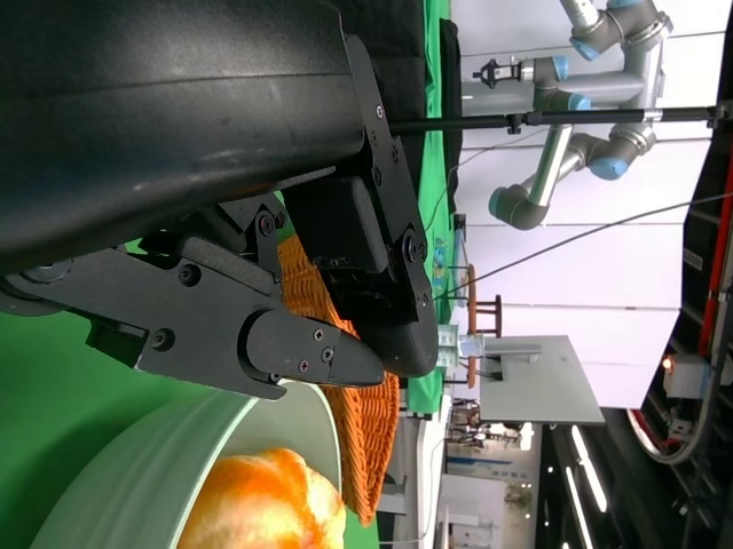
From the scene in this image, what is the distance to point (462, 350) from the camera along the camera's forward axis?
3.546 ft

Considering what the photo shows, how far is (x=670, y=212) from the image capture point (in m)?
2.02

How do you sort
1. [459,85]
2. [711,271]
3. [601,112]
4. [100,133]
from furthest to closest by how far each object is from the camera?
[711,271] > [459,85] > [601,112] > [100,133]

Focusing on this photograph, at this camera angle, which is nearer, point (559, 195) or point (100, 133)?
point (100, 133)

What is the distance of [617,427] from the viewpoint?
5761 millimetres

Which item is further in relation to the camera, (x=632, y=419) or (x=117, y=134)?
(x=632, y=419)

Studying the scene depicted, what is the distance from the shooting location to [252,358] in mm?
110

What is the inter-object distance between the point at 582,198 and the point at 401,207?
2.17 metres

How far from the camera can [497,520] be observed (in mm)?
6055

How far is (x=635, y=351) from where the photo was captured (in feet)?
7.33

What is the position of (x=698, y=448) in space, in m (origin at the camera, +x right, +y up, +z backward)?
(3.092, -1.660, -4.211)

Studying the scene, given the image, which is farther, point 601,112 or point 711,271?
point 711,271

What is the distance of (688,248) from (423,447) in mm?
5012

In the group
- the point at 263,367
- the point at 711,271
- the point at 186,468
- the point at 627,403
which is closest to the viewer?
the point at 263,367

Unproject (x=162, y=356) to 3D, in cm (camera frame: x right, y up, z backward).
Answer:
(-4.3, -1.6, -9.0)

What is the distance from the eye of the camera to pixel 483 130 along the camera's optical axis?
6.500 feet

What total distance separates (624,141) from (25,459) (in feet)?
6.07

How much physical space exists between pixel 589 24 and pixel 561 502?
241.42 inches

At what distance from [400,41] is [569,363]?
1.24m

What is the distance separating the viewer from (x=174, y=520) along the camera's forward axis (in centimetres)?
14.4

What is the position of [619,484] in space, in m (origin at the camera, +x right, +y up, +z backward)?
(3.041, -2.602, -5.486)

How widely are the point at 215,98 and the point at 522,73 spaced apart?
153.5 cm

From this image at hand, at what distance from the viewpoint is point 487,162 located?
205.5cm
